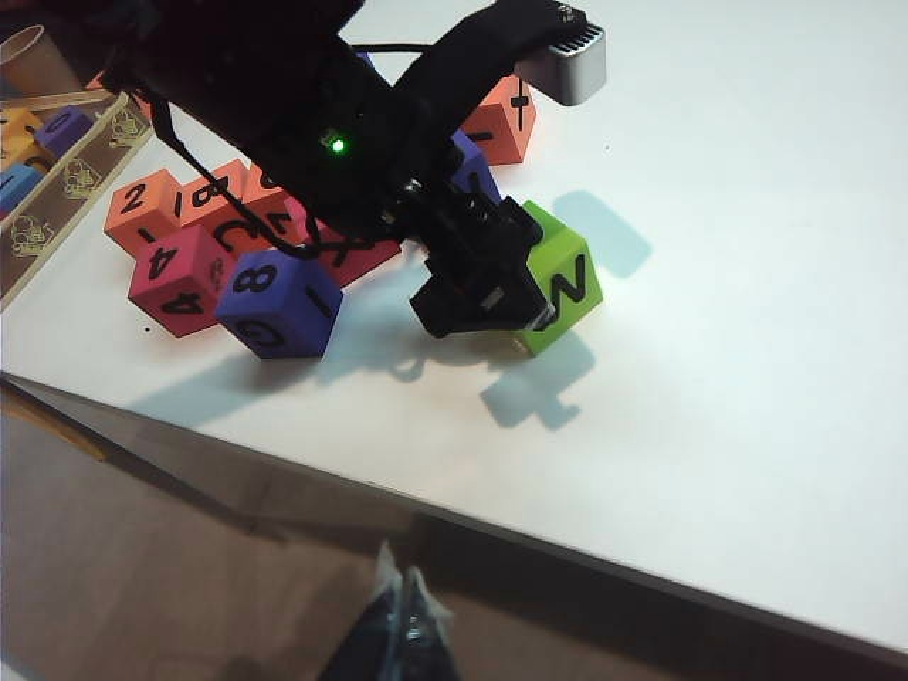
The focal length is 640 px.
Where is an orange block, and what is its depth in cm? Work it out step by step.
Position in the image: (146, 206)
Edge pixels: (109, 235), (180, 188)
Size in pixels = sqrt((180 - 109)**2 + (235 - 188)**2) = 85 px
Real size ~ 6.5 cm
Distance from the camera = focal length * real size / size in pixels = 640 * 6.5 / 85 = 48.9 cm
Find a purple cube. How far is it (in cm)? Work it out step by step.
Position in the image: (278, 305)
Edge pixels: (226, 288), (332, 324)
Size in pixels = sqrt((332 - 226)**2 + (324 - 288)**2) = 112 px
Real size ~ 6.8 cm
Distance from the camera = focal length * real size / size in pixels = 640 * 6.8 / 112 = 38.9 cm
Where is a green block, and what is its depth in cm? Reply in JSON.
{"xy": [562, 268], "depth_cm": 32.3}
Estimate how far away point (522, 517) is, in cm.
30.6
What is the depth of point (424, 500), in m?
0.329
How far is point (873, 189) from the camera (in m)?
0.338
